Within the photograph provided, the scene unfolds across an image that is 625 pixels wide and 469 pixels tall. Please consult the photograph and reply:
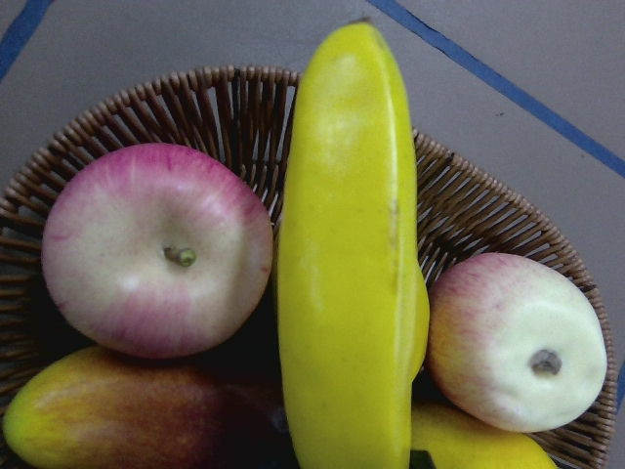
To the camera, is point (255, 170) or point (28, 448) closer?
point (28, 448)

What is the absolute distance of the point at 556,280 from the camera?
20.4 centimetres

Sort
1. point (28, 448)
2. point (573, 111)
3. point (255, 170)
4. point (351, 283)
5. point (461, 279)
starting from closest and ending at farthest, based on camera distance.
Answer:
point (351, 283)
point (28, 448)
point (461, 279)
point (255, 170)
point (573, 111)

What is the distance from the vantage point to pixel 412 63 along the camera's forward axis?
0.266 meters

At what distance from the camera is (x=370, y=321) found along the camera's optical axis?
11.6 cm

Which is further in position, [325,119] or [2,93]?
[2,93]

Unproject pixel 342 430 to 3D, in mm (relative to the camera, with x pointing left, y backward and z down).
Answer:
(-8, -119, 52)

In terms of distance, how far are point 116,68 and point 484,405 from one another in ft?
0.765

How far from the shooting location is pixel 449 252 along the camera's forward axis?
25.3 cm

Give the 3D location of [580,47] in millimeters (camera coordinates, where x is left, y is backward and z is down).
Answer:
(-175, -295, -122)

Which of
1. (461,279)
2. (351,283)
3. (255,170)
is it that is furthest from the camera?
(255,170)

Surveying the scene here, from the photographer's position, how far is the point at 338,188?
119 millimetres

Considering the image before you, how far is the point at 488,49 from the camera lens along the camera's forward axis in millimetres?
278

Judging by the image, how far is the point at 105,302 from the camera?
147mm

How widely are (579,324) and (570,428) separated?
89mm

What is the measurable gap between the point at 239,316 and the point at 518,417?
122 mm

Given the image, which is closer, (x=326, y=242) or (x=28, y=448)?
(x=326, y=242)

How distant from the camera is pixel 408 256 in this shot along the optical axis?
0.387 feet

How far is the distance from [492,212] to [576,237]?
9.5 centimetres

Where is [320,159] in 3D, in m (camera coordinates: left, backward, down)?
(-0.002, -0.122, -0.020)

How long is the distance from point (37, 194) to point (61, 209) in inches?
1.55

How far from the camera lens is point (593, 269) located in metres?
0.292

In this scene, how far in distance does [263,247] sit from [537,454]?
15.2 centimetres
